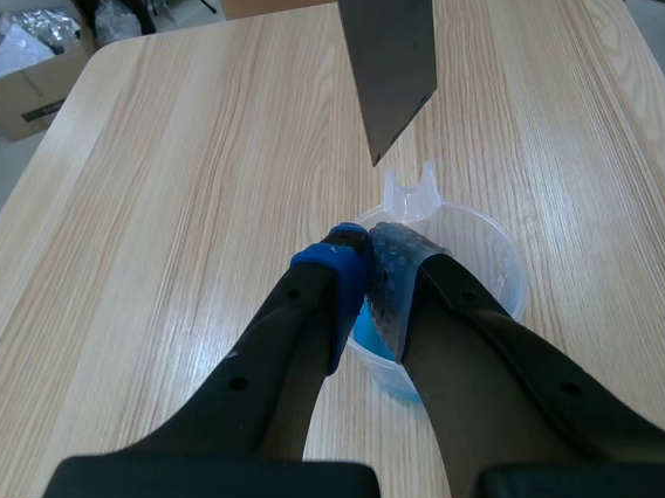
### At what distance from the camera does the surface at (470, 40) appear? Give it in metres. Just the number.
0.456

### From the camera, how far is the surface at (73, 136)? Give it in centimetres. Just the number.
49.4

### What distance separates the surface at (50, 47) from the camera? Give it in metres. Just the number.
1.837

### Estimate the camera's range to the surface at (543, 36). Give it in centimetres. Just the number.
43.8

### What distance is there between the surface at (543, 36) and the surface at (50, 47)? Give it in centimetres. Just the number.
204.0

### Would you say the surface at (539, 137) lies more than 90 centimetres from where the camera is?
Nope.

